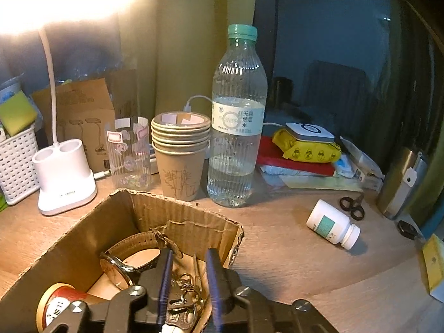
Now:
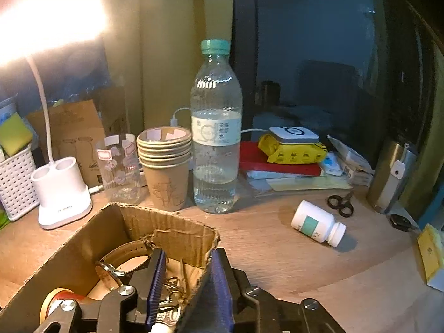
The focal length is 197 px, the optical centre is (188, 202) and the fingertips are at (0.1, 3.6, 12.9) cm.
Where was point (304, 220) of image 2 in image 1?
[321, 220]
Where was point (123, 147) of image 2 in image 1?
[134, 131]
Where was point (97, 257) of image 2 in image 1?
[102, 249]
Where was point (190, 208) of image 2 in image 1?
[203, 200]
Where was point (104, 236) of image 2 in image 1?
[110, 225]
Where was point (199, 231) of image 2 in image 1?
[219, 225]
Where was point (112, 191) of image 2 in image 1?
[120, 177]
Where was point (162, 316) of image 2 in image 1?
[175, 318]
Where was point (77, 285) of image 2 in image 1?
[79, 279]
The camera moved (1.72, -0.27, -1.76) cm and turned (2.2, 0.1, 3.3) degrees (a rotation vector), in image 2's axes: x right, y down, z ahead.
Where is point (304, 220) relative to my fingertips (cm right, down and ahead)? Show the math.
Match in image 1: (321, 220)
Lens distortion: too large to triangulate
Estimated depth ~ 22.8 cm
Right of the camera ~ 15.5 cm
Down from the camera ~ 2.5 cm
Offset = (right, down, depth) - fingertips = (15.5, 2.5, 22.8) - (0.1, 3.6, 12.9) = (15.4, -1.1, 9.9) cm
If I closed now, would that point be between the fingertips? no
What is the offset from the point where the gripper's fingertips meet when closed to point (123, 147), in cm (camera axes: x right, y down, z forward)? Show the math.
Match in image 1: (134, 131)
Lens distortion: small
Without the rotation = (134, 131) rotated by (-2.2, -0.1, -3.3) degrees = (131, 143)
Disparity in x = 131 - 123 = 8 px, too small to triangulate
Estimated depth ~ 24.4 cm
Right of the camera ~ -8.7 cm
Down from the camera ~ -7.2 cm
Offset = (right, down, depth) - fingertips = (-8.7, -7.2, 24.4) - (0.1, 3.6, 12.9) = (-8.8, -10.8, 11.5) cm
If I closed now, would that point be between the fingertips? no
